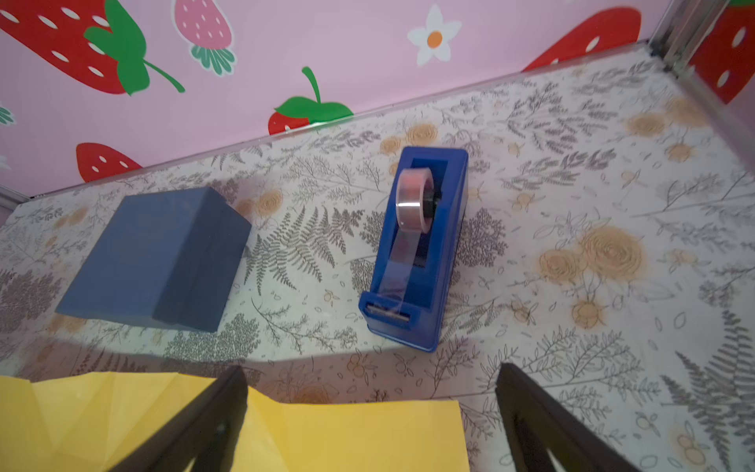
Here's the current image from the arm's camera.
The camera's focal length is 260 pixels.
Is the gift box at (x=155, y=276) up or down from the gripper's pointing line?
down
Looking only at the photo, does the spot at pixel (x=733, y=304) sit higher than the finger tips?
yes
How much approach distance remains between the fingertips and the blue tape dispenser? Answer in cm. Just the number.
7.6
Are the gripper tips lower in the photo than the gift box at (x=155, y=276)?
yes
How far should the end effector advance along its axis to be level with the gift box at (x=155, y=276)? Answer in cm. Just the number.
13.6
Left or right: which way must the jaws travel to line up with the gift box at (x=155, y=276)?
left
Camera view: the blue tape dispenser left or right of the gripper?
right
